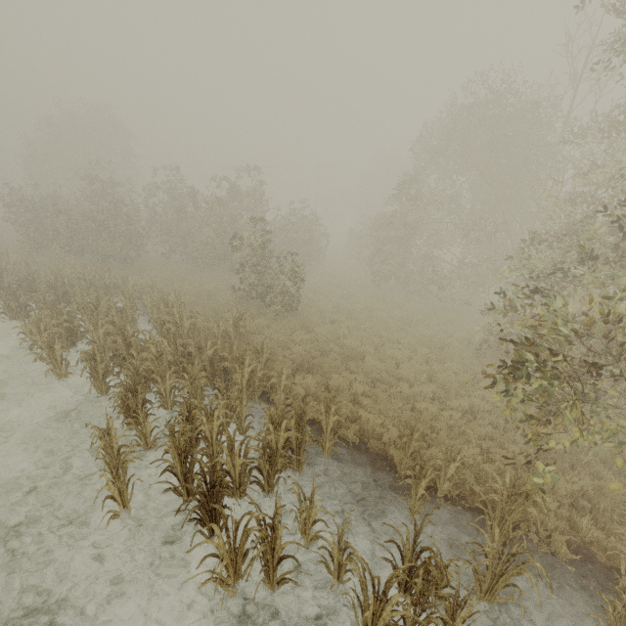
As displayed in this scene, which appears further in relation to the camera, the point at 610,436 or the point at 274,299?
the point at 274,299

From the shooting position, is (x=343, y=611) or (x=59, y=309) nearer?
(x=343, y=611)

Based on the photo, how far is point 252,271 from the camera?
14.7 meters

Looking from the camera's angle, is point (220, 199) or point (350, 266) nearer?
point (220, 199)

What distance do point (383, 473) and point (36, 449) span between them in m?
7.87

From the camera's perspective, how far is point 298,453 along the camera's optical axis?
21.3ft

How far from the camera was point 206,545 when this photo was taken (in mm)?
5391

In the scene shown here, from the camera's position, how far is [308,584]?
4914 millimetres

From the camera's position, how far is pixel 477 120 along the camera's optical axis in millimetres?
16062

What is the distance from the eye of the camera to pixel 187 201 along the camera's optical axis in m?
24.0

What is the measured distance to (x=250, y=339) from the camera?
11.8 m

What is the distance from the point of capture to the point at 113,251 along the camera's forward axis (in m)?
21.1

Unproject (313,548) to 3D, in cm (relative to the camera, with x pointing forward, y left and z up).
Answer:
(540, -1, -406)

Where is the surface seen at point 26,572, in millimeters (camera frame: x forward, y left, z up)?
(4887, 4467, -4054)

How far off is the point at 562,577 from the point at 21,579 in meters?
8.60

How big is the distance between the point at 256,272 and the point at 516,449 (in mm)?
11683

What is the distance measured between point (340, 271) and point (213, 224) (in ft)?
35.9

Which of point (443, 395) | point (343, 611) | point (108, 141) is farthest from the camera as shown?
point (108, 141)

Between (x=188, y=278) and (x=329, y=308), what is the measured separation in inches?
407

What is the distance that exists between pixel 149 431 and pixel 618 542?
9.13 meters

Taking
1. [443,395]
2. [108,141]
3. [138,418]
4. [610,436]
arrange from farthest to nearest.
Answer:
[108,141] > [443,395] > [138,418] > [610,436]

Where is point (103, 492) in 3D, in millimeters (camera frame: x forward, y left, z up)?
(6203, 4158, -3557)

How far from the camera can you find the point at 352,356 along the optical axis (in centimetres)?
1159
